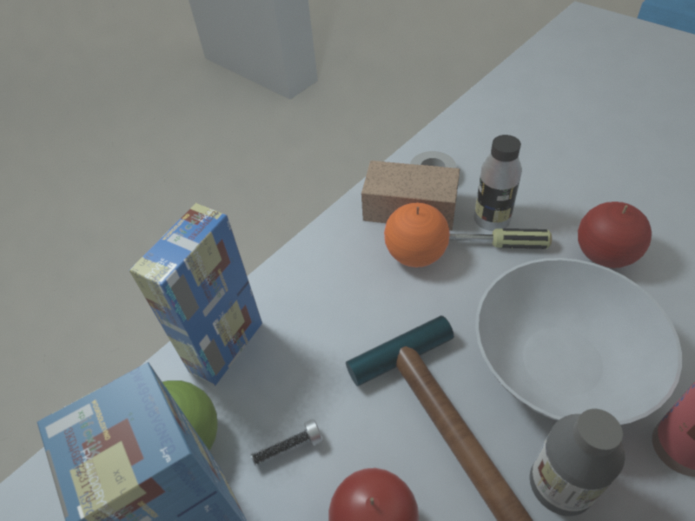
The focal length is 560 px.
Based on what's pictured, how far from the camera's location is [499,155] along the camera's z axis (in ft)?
1.945

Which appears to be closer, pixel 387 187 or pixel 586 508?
pixel 586 508

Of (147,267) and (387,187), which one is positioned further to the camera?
(387,187)

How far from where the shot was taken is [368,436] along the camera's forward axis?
0.517 metres

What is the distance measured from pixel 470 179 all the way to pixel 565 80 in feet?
0.904

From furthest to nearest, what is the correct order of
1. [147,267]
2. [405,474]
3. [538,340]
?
[538,340] > [405,474] > [147,267]

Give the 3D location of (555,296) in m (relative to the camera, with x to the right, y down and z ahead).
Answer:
(0.216, 0.037, 0.579)

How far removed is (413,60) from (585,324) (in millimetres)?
2205

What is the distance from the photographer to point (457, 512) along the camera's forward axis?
470mm

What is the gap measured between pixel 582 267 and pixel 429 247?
155mm

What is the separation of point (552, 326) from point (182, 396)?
0.368 meters

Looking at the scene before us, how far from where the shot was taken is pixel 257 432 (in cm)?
52.6

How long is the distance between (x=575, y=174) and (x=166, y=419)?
59.8 cm

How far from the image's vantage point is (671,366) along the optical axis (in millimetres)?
491

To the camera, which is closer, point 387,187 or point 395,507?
point 395,507

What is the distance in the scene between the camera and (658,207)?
676mm

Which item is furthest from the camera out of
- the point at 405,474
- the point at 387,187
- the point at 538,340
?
the point at 387,187

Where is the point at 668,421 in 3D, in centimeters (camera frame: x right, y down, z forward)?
(26.9, 13.5, 46.8)

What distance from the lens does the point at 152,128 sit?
233.8 centimetres

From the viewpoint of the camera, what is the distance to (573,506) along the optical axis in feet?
1.451

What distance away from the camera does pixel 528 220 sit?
67.7cm

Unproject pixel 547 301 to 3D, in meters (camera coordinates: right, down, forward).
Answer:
(0.208, 0.043, 0.580)

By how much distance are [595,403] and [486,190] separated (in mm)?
250
